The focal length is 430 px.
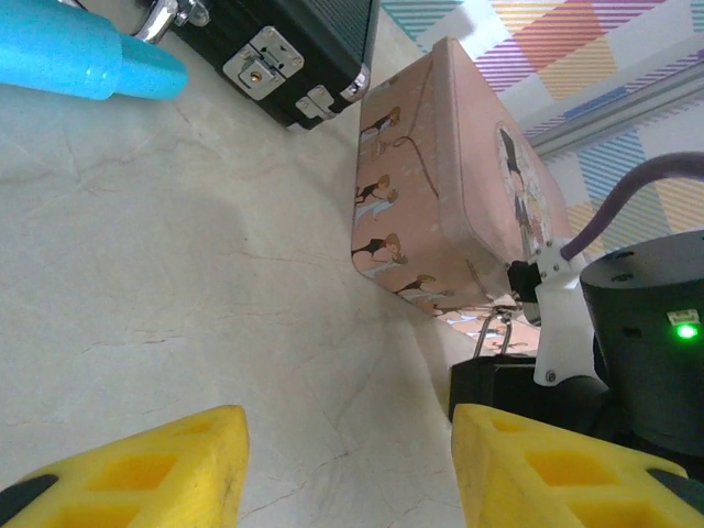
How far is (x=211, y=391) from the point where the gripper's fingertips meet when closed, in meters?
0.117

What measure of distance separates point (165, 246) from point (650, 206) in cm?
70.1

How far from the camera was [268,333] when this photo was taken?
22.4 centimetres

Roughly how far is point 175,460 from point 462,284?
24.5 centimetres

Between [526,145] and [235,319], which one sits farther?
[526,145]

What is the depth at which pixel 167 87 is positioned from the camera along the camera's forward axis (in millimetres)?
193

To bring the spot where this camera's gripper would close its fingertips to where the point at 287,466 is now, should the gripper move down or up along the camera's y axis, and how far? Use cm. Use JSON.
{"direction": "down", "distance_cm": 6.3}

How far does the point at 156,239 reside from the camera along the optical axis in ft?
0.625

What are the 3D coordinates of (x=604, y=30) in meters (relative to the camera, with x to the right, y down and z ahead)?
(0.329, -0.299, 0.543)

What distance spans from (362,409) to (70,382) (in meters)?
0.161

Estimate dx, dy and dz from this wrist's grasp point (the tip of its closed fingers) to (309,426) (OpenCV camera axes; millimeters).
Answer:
(-20, 50, 135)

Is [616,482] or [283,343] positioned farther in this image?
[283,343]

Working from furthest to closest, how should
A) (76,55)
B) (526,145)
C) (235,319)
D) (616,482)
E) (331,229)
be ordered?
(526,145), (331,229), (235,319), (76,55), (616,482)

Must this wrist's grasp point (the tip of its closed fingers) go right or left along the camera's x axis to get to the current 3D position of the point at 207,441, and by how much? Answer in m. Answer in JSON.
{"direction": "left", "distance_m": 0.024}

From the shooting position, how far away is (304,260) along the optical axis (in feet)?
0.847

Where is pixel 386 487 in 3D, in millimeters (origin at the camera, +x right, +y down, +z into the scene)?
(25, 134, 259)

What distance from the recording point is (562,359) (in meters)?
0.221

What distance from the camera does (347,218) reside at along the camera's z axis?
0.995 ft

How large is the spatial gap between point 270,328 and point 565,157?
69.1cm

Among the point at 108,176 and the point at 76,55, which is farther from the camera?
the point at 108,176

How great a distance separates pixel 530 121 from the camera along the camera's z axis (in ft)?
2.299

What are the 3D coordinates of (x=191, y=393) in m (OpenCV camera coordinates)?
(-0.066, 0.055, 0.184)

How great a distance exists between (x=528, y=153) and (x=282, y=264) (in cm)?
28.4

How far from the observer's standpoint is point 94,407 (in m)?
0.154

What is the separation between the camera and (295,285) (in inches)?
9.75

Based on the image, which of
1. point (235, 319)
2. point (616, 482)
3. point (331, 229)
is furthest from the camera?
point (331, 229)

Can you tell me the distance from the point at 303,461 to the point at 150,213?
141mm
